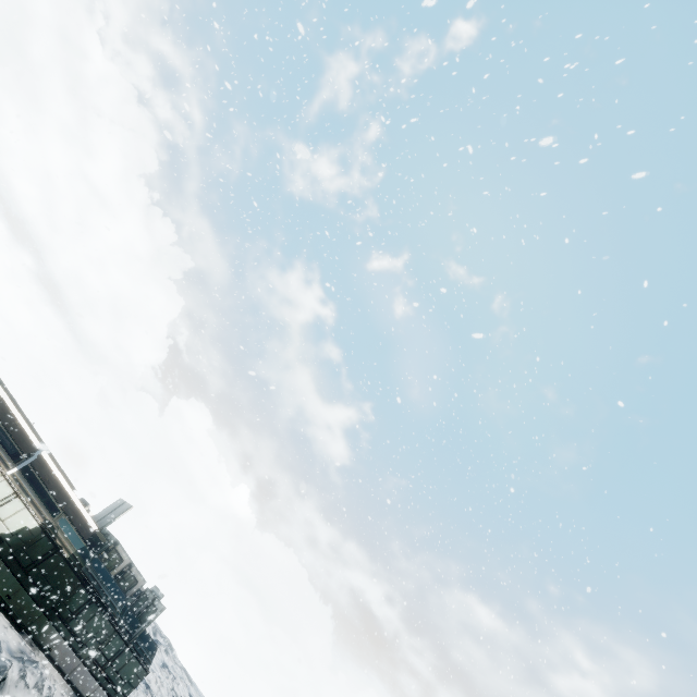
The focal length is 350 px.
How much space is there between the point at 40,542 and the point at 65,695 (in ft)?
25.7

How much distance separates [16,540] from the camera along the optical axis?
1750cm

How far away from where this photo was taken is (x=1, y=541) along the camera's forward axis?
1712 cm

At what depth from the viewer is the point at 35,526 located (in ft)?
59.2

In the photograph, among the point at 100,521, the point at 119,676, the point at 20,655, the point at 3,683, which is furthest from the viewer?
the point at 100,521

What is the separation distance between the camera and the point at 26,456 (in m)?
19.7

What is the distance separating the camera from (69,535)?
19547 mm

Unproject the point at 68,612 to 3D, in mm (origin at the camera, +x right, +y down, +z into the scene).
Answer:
(-14887, 14020, 18500)

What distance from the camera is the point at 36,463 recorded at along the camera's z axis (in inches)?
791

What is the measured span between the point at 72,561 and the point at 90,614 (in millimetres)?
3102

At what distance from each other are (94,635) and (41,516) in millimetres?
7225

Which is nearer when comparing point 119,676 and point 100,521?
point 119,676

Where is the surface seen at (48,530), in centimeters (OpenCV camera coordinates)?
(-1599, 972, 1858)

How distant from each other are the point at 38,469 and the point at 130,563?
8.13 m

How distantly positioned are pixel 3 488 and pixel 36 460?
2.96 metres

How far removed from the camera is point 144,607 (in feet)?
74.4

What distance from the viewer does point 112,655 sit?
64.3 feet

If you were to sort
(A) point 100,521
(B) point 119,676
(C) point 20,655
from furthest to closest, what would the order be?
(A) point 100,521 → (B) point 119,676 → (C) point 20,655

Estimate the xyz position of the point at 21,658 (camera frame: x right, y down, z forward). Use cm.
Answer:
(-1387, 1313, 1477)

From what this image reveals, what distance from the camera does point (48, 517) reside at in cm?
1884

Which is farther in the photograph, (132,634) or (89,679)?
(132,634)

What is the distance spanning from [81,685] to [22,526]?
9.20 m

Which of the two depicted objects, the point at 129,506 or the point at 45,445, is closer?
the point at 45,445
